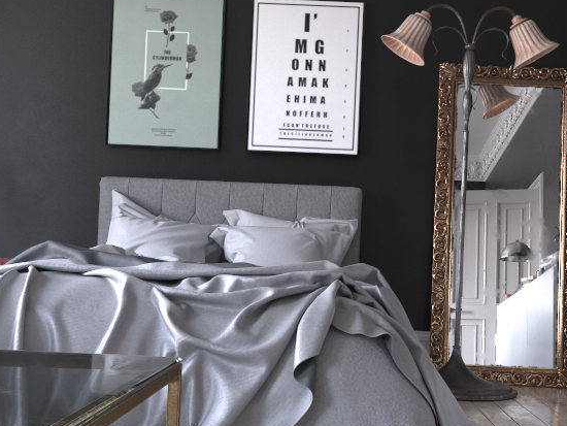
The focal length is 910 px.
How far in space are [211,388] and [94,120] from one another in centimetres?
347

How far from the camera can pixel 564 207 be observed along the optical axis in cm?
616

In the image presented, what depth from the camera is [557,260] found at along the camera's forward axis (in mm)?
6129

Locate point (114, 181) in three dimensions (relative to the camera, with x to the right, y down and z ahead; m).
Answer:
(-1.14, -0.21, 6.33)

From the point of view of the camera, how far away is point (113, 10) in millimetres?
6500

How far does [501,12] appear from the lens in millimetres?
6386

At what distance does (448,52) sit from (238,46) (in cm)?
147

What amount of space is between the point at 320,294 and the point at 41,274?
122 centimetres

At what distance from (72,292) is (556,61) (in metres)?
4.01

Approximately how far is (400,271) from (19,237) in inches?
105

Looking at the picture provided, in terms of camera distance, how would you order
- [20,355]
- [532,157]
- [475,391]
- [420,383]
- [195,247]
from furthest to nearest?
[532,157], [195,247], [475,391], [420,383], [20,355]

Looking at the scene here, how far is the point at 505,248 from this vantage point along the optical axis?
616 cm

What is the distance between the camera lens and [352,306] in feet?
12.2

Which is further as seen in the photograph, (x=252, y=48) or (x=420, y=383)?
(x=252, y=48)

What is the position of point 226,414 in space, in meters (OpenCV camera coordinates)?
(-0.21, 0.75, 3.39)

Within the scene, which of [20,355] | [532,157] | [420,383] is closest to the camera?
[20,355]

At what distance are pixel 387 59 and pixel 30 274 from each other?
3391 millimetres

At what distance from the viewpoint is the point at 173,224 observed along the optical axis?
19.3ft

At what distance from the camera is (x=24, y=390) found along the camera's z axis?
133 centimetres

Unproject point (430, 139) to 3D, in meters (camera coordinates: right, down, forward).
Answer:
(1.03, -0.51, 6.37)

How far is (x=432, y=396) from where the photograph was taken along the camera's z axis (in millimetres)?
3550

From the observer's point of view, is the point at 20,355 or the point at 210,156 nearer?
the point at 20,355
